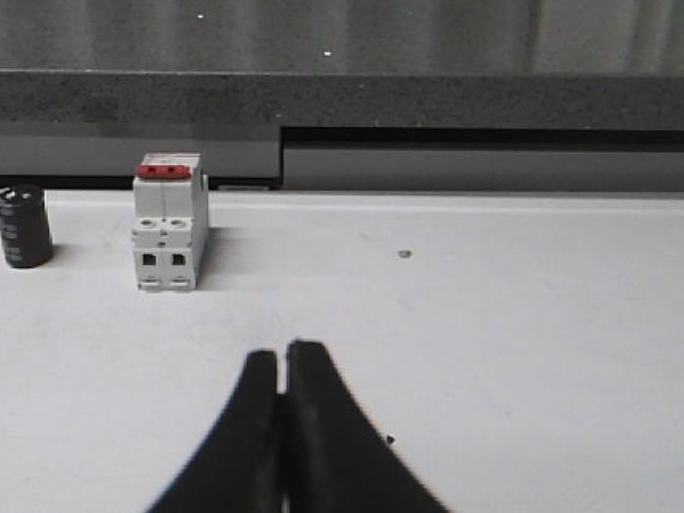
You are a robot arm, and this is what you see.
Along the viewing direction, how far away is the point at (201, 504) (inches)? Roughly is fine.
3in, roughly.
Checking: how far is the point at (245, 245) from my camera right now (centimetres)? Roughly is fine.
I'd estimate 52cm.
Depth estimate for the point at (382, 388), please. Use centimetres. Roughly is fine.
Its depth is about 40cm.
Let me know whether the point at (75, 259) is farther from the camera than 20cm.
yep
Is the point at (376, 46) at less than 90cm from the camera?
yep
